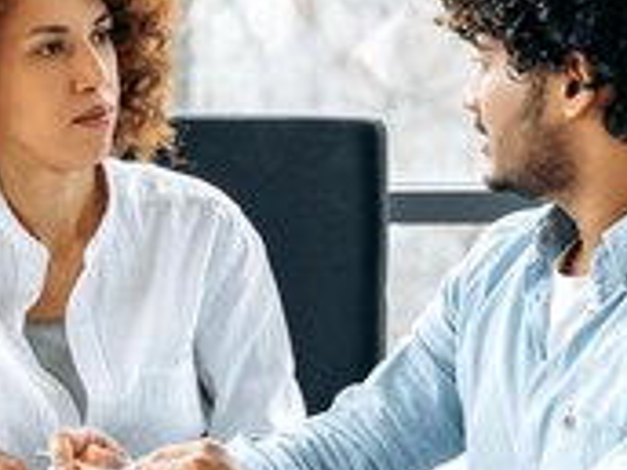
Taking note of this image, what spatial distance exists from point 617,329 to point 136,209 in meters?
0.86

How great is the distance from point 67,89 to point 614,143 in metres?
0.82

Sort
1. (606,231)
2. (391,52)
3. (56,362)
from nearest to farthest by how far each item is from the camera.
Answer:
(606,231)
(56,362)
(391,52)

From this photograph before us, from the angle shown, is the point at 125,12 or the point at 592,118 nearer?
the point at 592,118

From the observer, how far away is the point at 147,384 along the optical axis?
9.10 ft

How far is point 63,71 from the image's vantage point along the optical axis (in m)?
2.88

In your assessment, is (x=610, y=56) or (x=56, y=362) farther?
(x=56, y=362)

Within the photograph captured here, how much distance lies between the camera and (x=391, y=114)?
4022 mm

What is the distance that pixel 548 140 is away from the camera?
2269 mm

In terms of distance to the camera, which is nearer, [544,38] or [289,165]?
[544,38]

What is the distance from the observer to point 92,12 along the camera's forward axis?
9.63ft

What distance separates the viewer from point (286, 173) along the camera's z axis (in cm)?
313

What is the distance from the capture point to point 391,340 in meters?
4.00

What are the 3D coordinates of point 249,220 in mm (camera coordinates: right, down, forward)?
(-76, -17, 3122)

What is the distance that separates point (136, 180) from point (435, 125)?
1.14 meters

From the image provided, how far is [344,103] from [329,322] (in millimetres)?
963

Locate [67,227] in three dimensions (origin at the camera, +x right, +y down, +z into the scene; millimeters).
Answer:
(-270, -8, 2882)

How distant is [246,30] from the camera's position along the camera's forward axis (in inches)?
157

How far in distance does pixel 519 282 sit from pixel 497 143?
0.43ft

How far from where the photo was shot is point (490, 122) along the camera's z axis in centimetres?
231

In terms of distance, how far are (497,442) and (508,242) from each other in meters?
0.20

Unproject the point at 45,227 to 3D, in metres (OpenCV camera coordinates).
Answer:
(-0.29, -0.01, 2.88)

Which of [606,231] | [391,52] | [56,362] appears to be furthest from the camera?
[391,52]
